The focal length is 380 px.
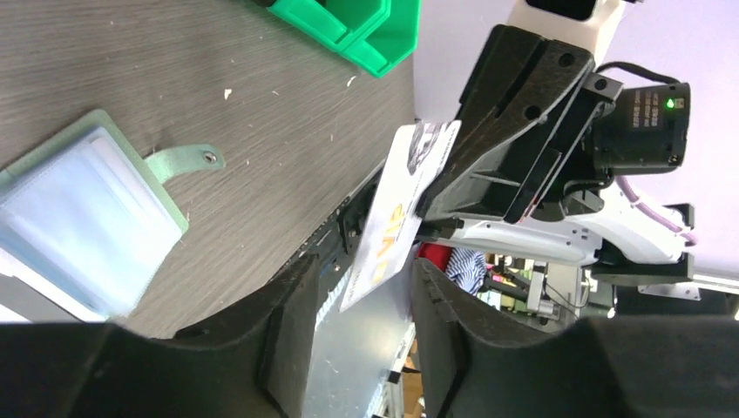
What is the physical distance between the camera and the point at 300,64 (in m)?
0.394

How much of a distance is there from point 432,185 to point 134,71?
202mm

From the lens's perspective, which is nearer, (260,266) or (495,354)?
(495,354)

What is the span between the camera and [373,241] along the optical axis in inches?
6.59

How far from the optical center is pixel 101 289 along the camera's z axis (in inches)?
8.71

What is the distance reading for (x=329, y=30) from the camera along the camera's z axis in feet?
1.203

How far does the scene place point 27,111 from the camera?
18.8cm

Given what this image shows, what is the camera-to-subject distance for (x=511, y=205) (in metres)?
0.222

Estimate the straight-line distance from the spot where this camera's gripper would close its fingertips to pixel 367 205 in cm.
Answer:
43.8

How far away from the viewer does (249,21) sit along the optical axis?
31.9 centimetres

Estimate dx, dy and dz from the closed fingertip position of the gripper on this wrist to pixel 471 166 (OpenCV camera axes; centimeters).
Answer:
(5.2, -3.9, 3.2)

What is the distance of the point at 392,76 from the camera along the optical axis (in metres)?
0.647

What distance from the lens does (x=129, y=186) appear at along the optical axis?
23.1cm

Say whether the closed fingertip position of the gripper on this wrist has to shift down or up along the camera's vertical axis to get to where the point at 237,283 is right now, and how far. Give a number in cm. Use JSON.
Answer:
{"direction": "down", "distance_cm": 4.9}

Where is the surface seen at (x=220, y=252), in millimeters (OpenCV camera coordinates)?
(-129, 35, 325)

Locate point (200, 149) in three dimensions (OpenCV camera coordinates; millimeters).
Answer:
(-115, -42, 255)

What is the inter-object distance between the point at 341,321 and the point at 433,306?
505 millimetres

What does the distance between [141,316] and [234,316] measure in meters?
0.230

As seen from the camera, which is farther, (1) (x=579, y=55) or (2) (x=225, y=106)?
(2) (x=225, y=106)

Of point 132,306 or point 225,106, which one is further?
point 225,106

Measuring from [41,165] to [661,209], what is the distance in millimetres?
539

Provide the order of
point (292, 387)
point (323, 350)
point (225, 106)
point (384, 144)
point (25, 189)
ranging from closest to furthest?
1. point (292, 387)
2. point (25, 189)
3. point (225, 106)
4. point (323, 350)
5. point (384, 144)

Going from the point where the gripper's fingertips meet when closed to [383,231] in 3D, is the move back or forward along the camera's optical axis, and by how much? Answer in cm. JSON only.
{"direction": "forward", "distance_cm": 2.0}

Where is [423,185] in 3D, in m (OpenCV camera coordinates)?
(0.025, -0.012, 0.175)

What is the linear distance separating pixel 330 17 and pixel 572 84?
245 mm

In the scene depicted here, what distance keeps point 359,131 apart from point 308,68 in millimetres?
158

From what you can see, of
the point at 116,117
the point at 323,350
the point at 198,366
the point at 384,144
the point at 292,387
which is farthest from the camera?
the point at 384,144
